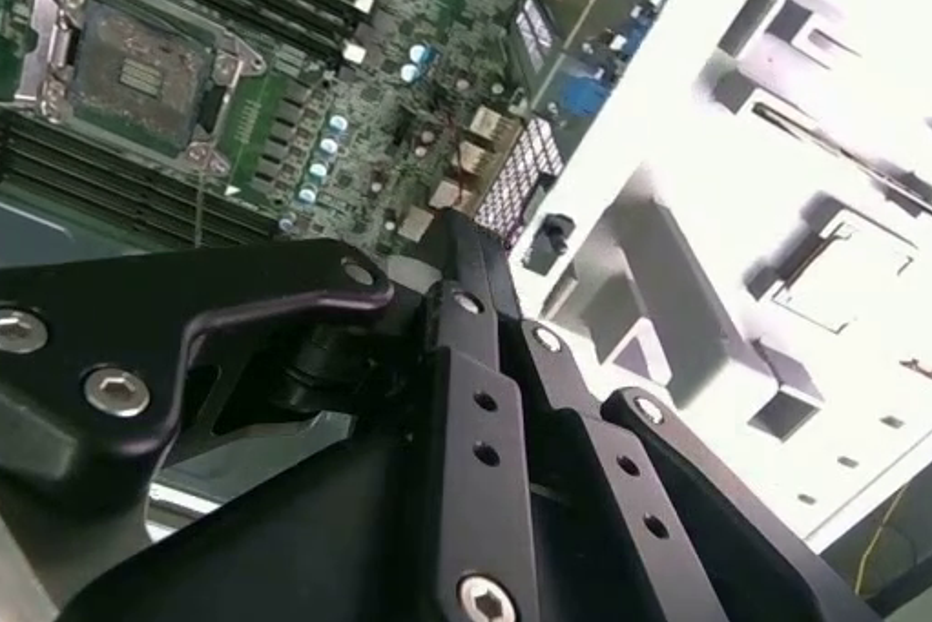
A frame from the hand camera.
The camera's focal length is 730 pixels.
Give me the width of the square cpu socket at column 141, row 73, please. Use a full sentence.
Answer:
In reality, the square cpu socket at column 141, row 73 is 0.058 metres wide.
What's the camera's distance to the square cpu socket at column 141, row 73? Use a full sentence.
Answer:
The camera's distance to the square cpu socket at column 141, row 73 comes out to 0.334 metres.
